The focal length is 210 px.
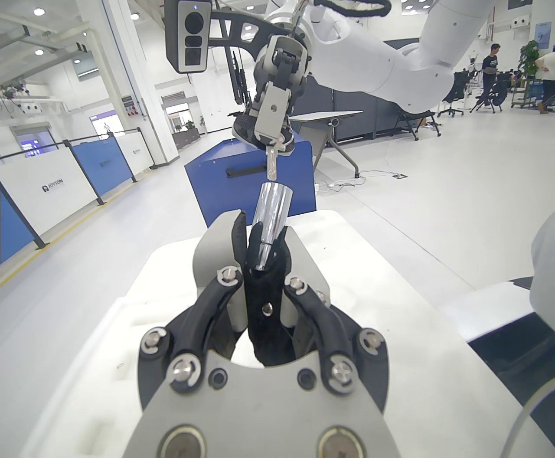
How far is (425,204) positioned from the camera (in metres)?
1.74

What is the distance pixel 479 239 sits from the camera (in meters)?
1.26

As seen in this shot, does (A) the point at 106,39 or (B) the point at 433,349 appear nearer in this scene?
(B) the point at 433,349

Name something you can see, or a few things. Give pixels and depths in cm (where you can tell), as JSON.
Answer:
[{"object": "key", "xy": [271, 167]}, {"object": "lock", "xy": [273, 204], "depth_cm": 11.9}]

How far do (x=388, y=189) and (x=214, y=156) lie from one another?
1.94 metres

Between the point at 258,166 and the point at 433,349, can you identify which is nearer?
the point at 433,349

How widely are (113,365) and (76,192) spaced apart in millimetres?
4364

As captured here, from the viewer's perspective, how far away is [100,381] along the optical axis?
0.28m

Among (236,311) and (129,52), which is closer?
(236,311)

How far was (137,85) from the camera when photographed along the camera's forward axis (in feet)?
14.51

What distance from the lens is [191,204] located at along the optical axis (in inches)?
110.79

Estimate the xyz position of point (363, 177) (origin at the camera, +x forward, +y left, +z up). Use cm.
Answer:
(251.8, -120.2, 67.8)

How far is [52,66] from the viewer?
4.00 meters

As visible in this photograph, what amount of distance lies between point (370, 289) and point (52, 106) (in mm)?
6971

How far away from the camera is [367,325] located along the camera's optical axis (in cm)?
31.7

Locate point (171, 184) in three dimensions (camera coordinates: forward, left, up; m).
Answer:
(3.990, 1.819, 0.946)

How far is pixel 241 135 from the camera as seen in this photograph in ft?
0.60

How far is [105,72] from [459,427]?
647.0 cm
